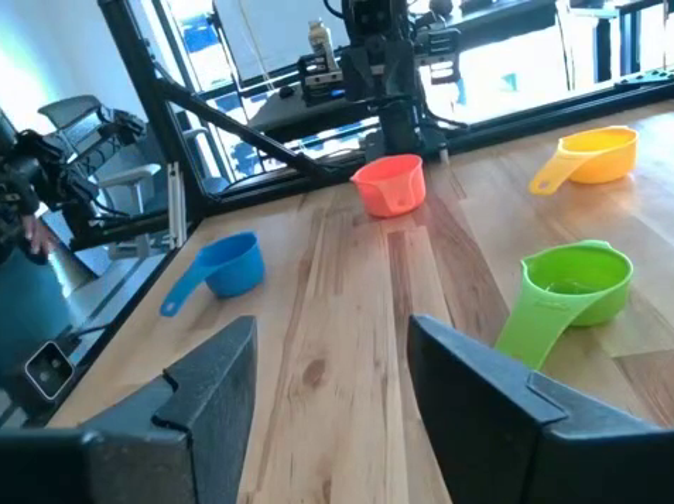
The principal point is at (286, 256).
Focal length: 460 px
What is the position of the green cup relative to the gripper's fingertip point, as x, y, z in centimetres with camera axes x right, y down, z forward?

[19.9, 0.1, 23.1]

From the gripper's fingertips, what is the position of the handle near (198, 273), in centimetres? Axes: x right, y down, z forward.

[-11.4, 0.1, 38.1]

